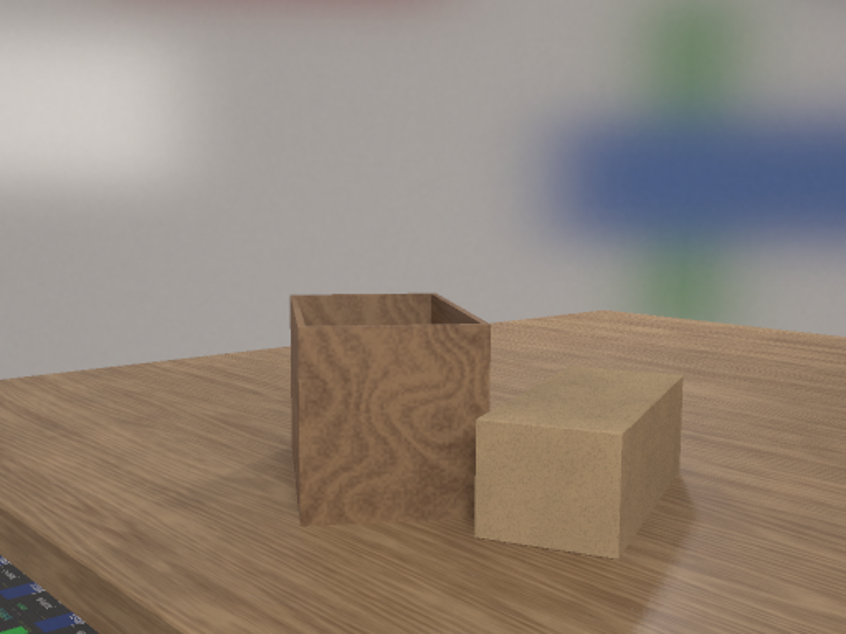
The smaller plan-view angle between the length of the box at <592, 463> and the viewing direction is 24 deg.
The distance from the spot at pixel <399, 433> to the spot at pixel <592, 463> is 10 centimetres.
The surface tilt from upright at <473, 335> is 0 deg.
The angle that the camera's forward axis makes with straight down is 83 deg.
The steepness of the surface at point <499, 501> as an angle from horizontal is 90 deg.
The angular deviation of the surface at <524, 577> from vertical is 90 deg.
